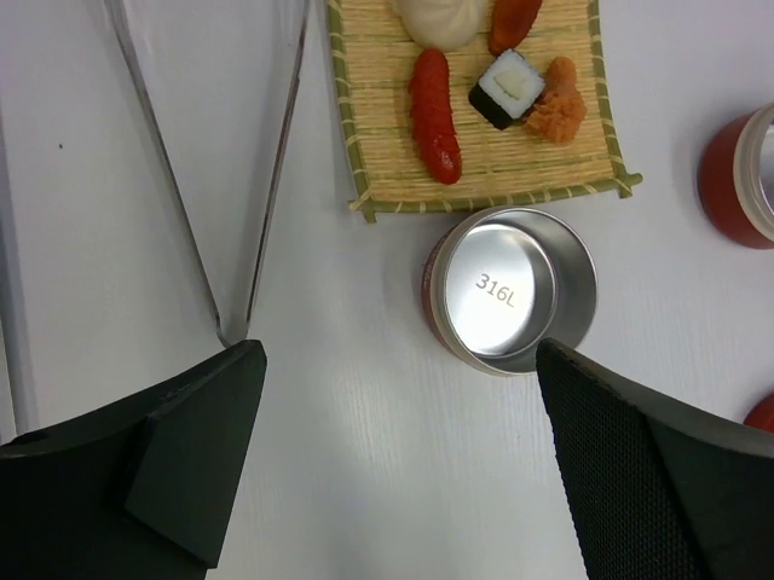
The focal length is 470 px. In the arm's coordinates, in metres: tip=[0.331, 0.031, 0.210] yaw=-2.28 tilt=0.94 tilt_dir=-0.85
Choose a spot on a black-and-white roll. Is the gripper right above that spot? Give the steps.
Black-and-white roll: pixel (506, 87)
Going straight down, the gripper lands at: (350, 332)
Error right in the picture ≈ 0.107 m
Error up in the picture ≈ 0.173 m
Picture right, in the arm's axes = (cos(yaw), sin(yaw)) = (cos(-2.28), sin(-2.28)) = (-0.651, -0.759)
Picture up, in the arm's axes = (-sin(yaw), cos(yaw)) = (0.759, -0.651)
Move = error right · picture right + error up · picture up = 0.107 · (-0.651, -0.759) + 0.173 · (0.759, -0.651) = (0.062, -0.194) m
Target = tip + move = (0.331, 0.031) + (0.062, -0.194) = (0.393, -0.163) m
Distance to move = √(0.062² + (-0.194)²) = 0.204 m
Lined up (within 0.02 m)? 0.204 ≥ 0.02, so no
